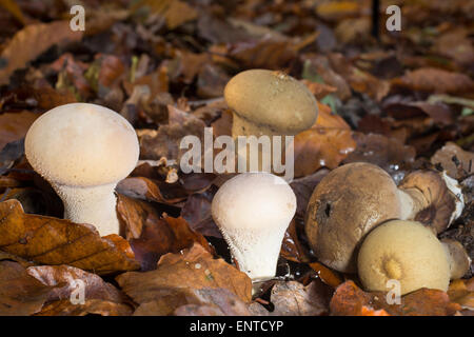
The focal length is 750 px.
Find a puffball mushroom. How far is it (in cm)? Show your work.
Pixel: (373, 206)
Edges: (305, 225), (455, 185)
Apparent span = √((455 - 305)² + (225 - 185)²) = 155 px
True span ≈ 8.2 cm
Distance = focal length × true span / apparent span = 750 × 8.2 / 155 = 39.7 cm
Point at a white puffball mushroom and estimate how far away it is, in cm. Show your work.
Pixel: (84, 159)
Edges: (65, 104), (110, 233)
Apparent span = √((110 - 65)² + (233 - 104)²) = 137 px
True span ≈ 6.5 cm
Distance = focal length × true span / apparent span = 750 × 6.5 / 137 = 35.6 cm
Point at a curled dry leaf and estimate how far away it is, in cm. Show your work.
Pixel: (185, 276)
Edges: (117, 280), (244, 273)
Apparent span = √((244 - 117)² + (280 - 273)²) = 127 px
True span ≈ 6.1 cm
Distance = focal length × true span / apparent span = 750 × 6.1 / 127 = 36.0 cm
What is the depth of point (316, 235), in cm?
39.8
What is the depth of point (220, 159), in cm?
45.3
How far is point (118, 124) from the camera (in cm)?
36.3
